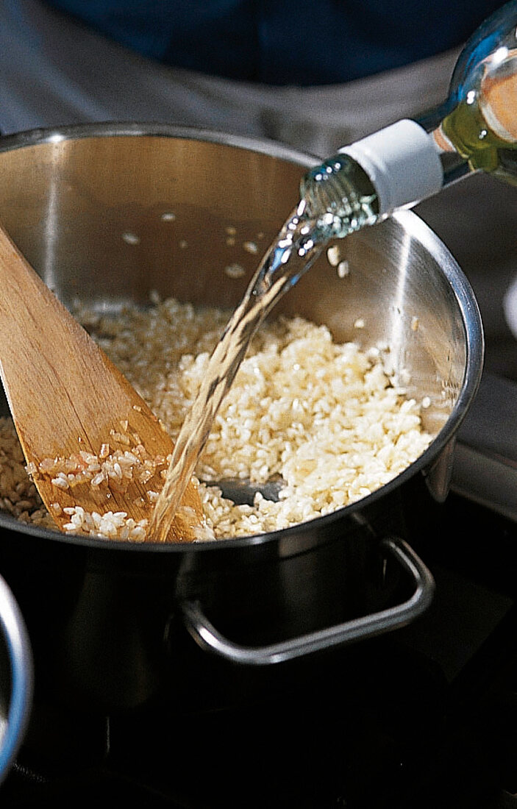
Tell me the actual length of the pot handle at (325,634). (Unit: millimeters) 86 mm
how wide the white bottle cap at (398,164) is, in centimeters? 2.8 cm
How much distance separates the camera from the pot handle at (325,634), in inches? 21.3 in
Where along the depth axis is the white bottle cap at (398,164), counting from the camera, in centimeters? 54.9 cm
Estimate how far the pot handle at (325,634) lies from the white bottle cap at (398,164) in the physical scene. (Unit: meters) 0.173 m
